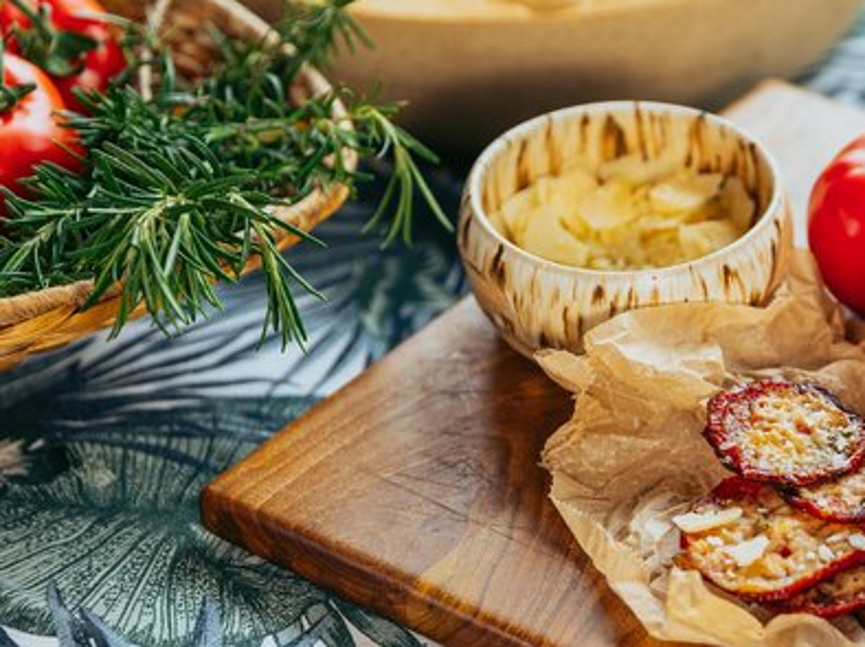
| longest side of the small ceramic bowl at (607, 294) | 93 millimetres. |
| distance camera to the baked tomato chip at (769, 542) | 730 millimetres. |
